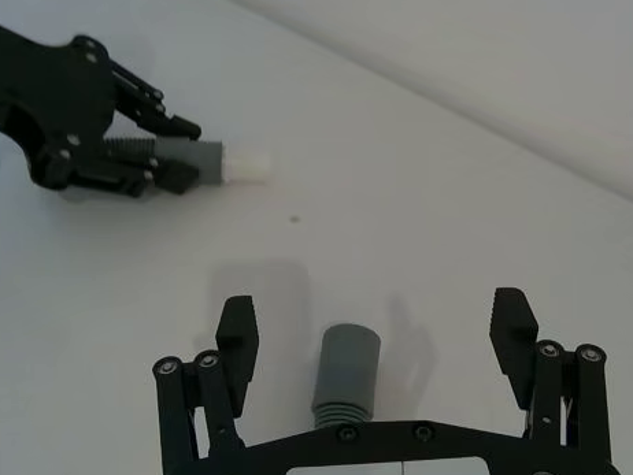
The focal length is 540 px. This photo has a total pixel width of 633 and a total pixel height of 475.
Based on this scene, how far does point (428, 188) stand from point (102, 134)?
20.3 centimetres

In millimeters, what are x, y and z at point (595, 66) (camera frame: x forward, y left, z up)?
(354, -189, 116)

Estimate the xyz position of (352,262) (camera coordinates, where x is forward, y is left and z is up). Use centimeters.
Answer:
(32.1, -2.2, -1.5)

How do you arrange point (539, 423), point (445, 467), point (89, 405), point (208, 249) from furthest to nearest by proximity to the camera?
point (208, 249)
point (89, 405)
point (539, 423)
point (445, 467)

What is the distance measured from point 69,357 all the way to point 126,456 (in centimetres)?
5.9

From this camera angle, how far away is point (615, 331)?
0.310m

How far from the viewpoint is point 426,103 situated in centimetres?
42.5

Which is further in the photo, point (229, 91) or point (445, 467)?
point (229, 91)

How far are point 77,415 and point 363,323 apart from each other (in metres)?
0.148

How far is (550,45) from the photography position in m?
0.363

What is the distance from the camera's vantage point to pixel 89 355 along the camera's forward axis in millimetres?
273

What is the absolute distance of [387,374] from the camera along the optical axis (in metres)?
0.281

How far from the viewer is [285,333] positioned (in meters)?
0.289

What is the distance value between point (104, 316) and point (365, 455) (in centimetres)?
21.1

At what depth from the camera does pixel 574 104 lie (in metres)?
0.378

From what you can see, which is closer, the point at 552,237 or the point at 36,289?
the point at 36,289

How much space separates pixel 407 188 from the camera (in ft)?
1.188

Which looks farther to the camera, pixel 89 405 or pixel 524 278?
pixel 524 278

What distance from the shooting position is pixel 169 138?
328 mm

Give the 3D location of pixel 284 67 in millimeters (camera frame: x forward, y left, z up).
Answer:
(427, 25, 132)

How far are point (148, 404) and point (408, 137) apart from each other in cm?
25.2

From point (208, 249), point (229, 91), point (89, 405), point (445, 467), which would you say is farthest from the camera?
point (229, 91)

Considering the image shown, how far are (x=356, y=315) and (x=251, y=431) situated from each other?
84mm
